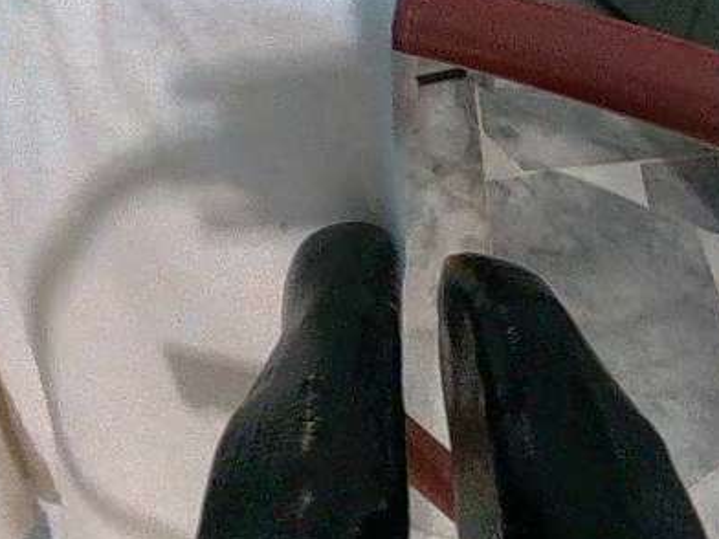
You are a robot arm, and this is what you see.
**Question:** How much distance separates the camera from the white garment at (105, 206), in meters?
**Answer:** 0.133 m.

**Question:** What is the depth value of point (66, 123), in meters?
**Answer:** 0.129 m.

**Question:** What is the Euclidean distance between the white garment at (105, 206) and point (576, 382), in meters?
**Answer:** 0.094 m.

